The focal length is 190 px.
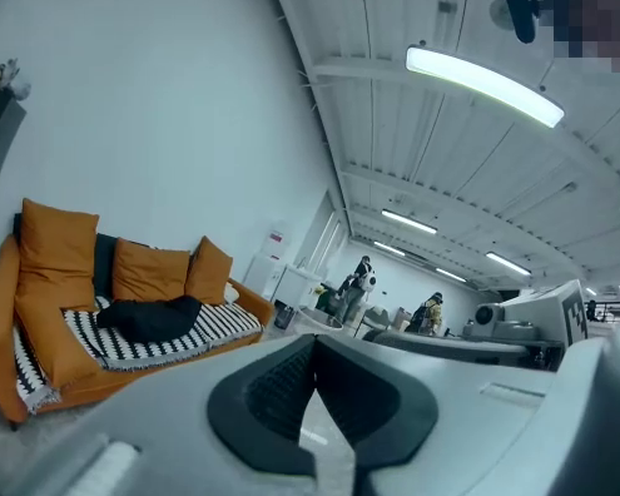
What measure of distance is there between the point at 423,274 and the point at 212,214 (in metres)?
5.57

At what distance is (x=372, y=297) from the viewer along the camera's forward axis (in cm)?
516.0

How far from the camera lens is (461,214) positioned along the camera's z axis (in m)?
2.87

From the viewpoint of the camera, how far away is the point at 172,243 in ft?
3.95

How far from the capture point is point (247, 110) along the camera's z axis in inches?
51.79

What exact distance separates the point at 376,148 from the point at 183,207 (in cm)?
258.1

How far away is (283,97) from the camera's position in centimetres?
157.1

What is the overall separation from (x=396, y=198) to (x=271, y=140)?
281.3 cm

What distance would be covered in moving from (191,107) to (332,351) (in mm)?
1481

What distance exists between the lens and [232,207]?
1.64 m

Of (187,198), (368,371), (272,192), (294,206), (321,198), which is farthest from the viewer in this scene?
(321,198)

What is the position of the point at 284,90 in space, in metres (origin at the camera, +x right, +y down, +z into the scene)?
(-0.253, -1.551, 1.538)

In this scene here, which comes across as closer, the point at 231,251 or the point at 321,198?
the point at 231,251

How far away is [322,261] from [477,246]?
3.78 m

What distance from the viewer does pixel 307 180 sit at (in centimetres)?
270.2

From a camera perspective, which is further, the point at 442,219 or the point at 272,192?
the point at 442,219

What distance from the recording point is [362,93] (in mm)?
1681

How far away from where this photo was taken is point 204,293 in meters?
1.33

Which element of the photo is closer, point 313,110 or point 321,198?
point 313,110

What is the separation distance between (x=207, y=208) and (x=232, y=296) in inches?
30.64

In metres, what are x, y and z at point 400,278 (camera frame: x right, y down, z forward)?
(2.606, 0.899, 5.144)

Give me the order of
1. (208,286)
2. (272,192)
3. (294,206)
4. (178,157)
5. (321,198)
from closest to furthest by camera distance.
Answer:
1. (178,157)
2. (208,286)
3. (272,192)
4. (294,206)
5. (321,198)

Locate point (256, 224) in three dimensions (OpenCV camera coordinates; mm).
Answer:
(-597, -256, 2048)
